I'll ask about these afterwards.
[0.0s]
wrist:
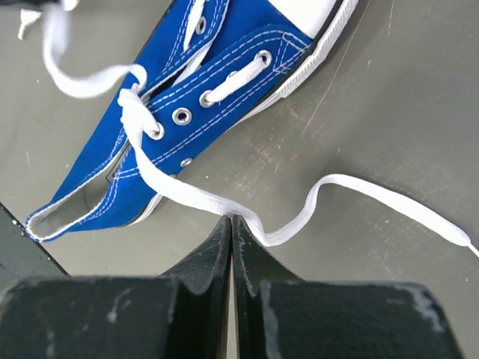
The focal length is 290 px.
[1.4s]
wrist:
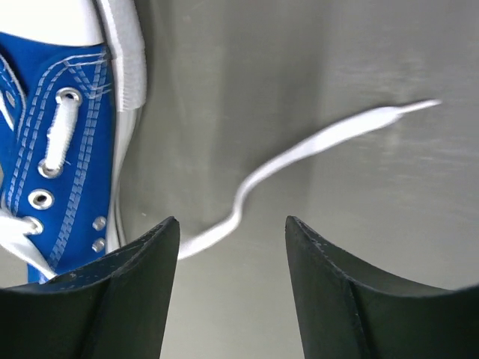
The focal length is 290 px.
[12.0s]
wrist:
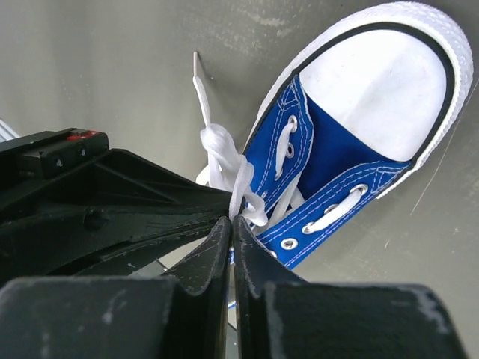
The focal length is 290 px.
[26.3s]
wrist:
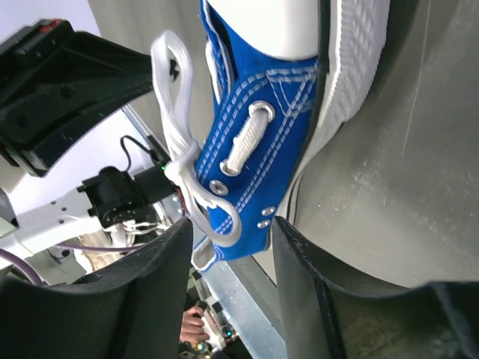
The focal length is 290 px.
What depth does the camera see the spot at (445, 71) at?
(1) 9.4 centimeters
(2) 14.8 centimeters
1
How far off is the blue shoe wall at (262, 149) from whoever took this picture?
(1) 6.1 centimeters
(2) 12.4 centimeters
2
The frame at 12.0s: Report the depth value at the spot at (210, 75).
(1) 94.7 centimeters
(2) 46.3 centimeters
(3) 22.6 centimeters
3
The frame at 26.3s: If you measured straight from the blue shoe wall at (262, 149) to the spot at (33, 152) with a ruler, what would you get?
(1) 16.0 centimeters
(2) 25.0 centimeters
1
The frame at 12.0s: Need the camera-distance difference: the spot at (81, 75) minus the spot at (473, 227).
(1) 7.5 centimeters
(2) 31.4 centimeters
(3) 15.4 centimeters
3
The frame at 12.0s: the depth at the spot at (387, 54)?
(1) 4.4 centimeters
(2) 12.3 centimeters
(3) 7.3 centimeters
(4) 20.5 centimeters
2
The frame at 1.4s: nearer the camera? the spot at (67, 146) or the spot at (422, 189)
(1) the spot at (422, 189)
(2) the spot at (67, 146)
2
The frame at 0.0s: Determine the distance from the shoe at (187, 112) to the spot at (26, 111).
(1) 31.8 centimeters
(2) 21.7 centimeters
2
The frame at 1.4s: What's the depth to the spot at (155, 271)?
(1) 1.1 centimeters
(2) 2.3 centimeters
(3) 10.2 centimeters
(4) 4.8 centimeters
3
